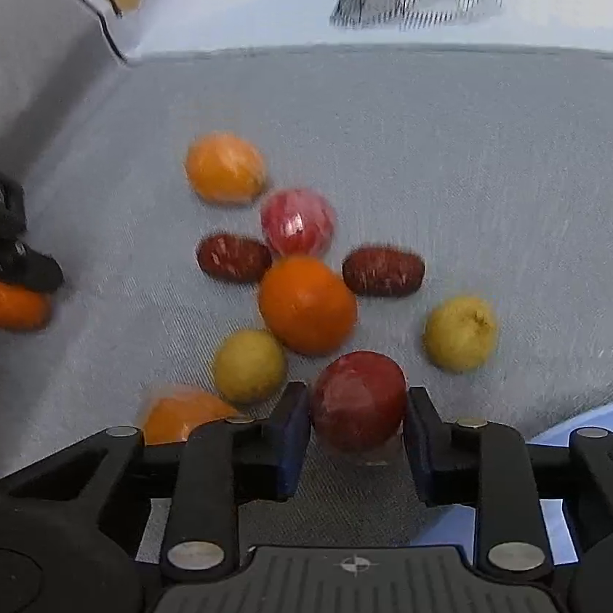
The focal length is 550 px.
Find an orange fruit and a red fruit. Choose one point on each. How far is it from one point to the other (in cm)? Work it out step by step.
Orange fruit: pixel (307, 306), depth ~ 19.2 cm
Red fruit: pixel (360, 395), depth ~ 13.8 cm
Difference across the image ~ 2.7 cm
Depth difference = 19.2 - 13.8 = 5.4 cm
Total distance = sqrt(difference across the image**2 + depth difference**2) = sqrt(2.7**2 + 5.4**2) = 6.0 cm
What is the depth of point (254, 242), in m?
0.231
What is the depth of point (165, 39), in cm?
39.2
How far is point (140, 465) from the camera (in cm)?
8.4
